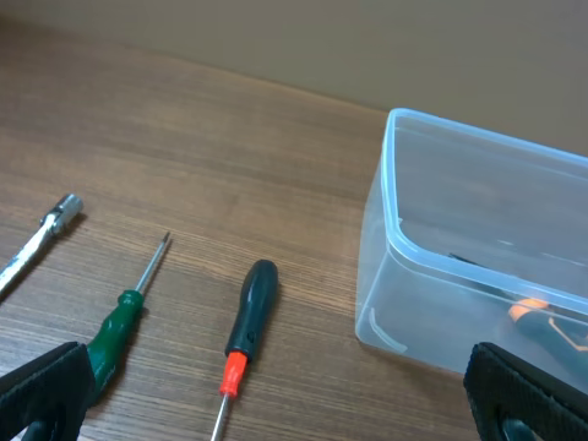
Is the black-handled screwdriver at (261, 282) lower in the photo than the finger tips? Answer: no
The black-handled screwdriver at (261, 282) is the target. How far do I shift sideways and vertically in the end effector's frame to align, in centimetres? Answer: 1.4 cm to the left and 8.3 cm down
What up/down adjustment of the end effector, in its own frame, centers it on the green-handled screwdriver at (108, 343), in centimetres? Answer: 8.6 cm down
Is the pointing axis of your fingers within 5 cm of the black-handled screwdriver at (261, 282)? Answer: no
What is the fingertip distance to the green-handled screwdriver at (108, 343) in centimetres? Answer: 16.1 cm
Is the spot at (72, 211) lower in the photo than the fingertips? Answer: no
